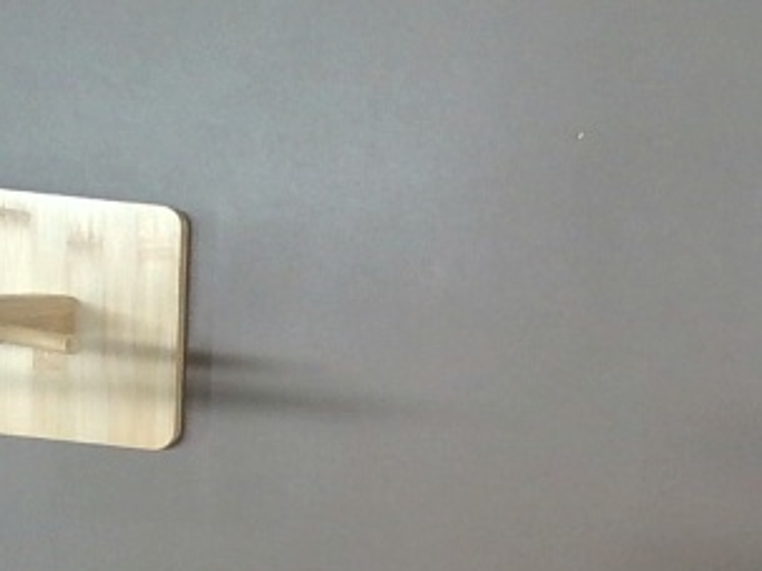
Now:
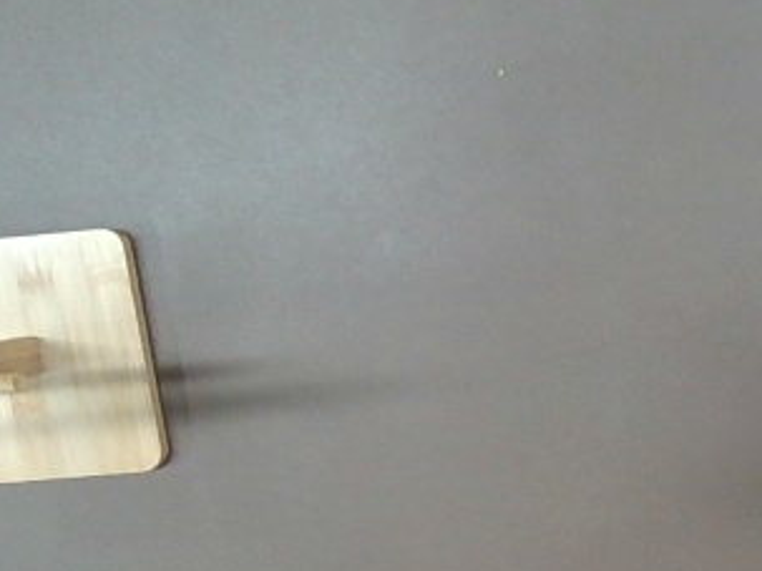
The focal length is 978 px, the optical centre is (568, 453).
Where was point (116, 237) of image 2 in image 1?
[176, 217]
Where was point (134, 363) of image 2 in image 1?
[166, 342]
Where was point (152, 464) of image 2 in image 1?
[161, 443]
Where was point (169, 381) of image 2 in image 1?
[196, 365]
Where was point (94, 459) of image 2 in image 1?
[104, 427]
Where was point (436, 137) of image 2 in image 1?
[506, 183]
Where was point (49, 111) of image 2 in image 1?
[133, 83]
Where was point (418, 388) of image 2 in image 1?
[440, 418]
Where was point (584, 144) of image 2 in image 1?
[645, 218]
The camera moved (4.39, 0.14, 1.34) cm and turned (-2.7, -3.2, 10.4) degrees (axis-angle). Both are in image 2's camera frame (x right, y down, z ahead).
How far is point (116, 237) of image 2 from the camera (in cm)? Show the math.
Match in image 1: (176, 217)
Lens distortion: small
Without the rotation = (176, 217) rotated by (2.7, 3.2, -10.4) degrees = (194, 243)
Parallax in x = 194 − 116 = 78 px
Pixels from centre = 194 − 568 = -374 px
Depth = (focal length × move right − pixels from centre × move ahead) ÷ parallax = (978 × 4.39 − (-374) × 1.34) ÷ 78 = (4293.42 − (-501.16)) ÷ 78 = 4794.58 ÷ 78 = 61.5 cm
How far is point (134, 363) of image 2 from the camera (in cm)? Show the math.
Match in image 1: (166, 342)
Lens distortion: small
Without the rotation = (166, 342) rotated by (2.7, 3.2, -10.4) degrees = (209, 367)
Parallax in x = 209 − 134 = 75 px
Pixels from centre = 209 − 568 = -359 px
Depth = (focal length × move right − pixels from centre × move ahead) ÷ parallax = (978 × 4.39 − (-359) × 1.34) ÷ 75 = (4293.42 − (-481.06)) ÷ 75 = 4774.48 ÷ 75 = 63.7 cm
